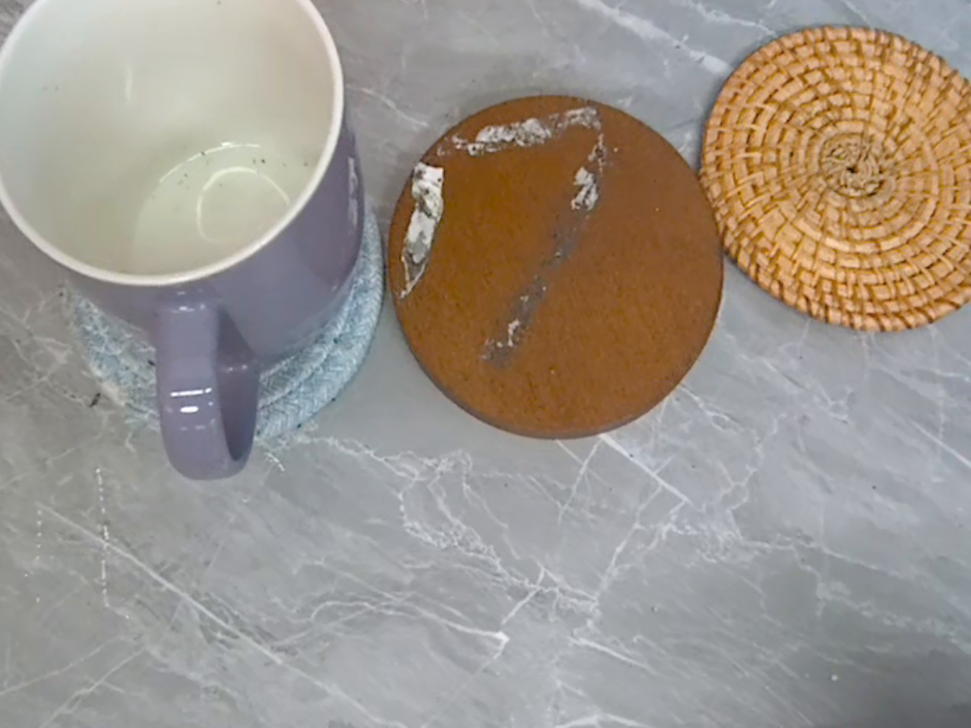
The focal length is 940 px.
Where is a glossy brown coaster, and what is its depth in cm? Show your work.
Position in the image: (547, 237)
Endpoints: (507, 104), (602, 430)
Span in pixels = sqrt((602 - 507)^2 + (430 - 104)^2) = 340 px
Actual span ≈ 10.9 cm
Depth = focal length * actual span / span in pixels = 940 * 10.9 / 340 = 30.1 cm
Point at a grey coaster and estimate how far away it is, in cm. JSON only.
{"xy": [297, 382], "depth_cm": 29.7}
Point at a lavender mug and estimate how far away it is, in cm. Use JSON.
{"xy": [167, 98], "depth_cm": 28.0}
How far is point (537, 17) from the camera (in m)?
0.34
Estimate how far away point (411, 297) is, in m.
0.30
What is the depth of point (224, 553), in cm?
28.9
